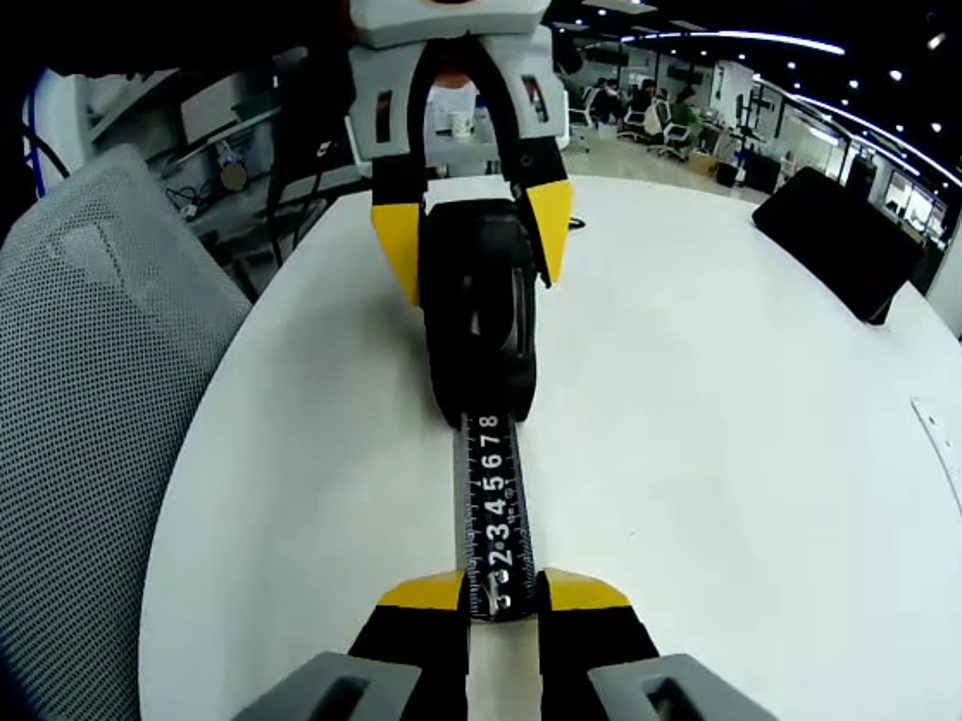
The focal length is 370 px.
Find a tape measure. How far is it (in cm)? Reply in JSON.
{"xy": [497, 520], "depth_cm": 12.4}
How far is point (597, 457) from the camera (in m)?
0.158
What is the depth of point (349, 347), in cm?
21.1
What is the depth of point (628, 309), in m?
0.229
